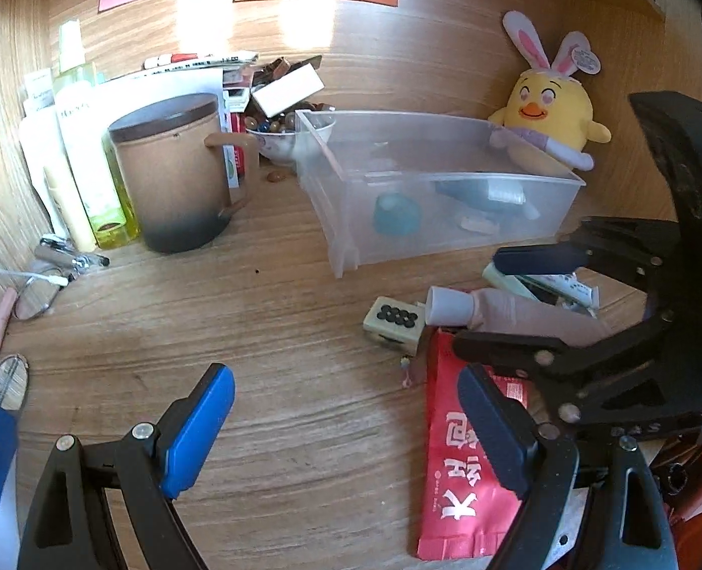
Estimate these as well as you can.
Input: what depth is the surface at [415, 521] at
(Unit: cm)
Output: 11.1 cm
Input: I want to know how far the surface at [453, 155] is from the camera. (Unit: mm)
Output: 353 mm
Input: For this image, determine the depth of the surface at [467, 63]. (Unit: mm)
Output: 362 mm
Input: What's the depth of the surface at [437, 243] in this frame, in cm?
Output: 23.6 cm
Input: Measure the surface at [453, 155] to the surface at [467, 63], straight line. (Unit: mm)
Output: 183 mm
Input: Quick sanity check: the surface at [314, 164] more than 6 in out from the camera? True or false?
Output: true
